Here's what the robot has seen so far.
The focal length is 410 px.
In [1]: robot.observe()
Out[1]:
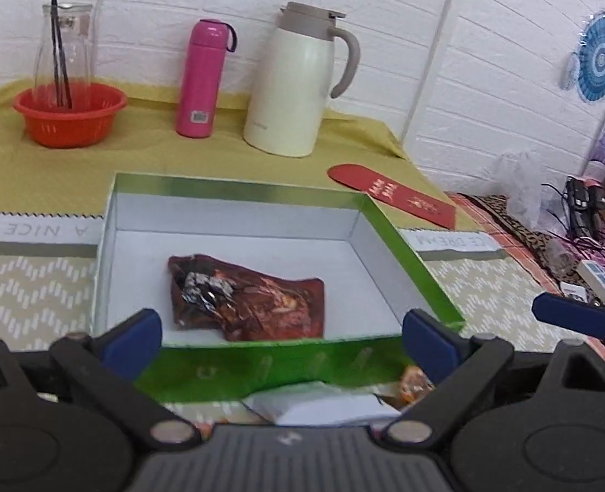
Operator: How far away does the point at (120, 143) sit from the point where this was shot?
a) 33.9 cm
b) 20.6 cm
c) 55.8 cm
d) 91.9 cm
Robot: c)
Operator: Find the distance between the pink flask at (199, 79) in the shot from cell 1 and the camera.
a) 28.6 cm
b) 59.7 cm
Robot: b)
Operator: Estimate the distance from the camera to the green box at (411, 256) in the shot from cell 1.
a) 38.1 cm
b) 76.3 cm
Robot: a)
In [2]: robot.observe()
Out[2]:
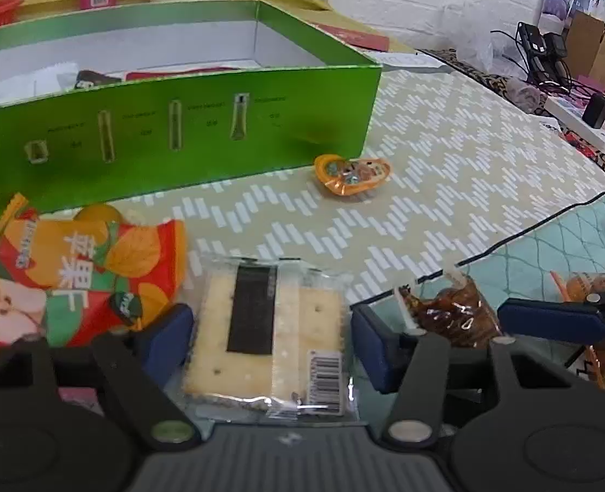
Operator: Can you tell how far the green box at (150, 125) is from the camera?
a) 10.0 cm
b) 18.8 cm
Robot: b)
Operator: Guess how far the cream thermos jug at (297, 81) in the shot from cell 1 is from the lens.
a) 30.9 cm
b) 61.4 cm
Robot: b)
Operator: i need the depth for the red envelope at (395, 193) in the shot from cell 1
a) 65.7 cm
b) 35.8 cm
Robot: a)
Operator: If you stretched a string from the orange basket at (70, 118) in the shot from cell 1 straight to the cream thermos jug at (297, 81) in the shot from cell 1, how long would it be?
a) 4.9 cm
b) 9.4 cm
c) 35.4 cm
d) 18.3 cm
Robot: c)
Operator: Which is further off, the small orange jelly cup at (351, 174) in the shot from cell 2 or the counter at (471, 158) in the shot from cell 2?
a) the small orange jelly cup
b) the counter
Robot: b)
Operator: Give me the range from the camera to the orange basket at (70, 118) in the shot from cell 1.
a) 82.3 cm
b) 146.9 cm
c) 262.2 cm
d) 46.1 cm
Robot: d)
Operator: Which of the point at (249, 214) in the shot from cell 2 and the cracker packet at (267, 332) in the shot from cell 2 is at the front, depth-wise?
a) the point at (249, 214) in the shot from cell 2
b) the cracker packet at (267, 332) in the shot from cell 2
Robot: b)
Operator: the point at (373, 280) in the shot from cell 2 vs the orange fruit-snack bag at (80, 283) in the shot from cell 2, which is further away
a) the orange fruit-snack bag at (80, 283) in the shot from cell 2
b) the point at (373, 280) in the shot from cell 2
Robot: b)
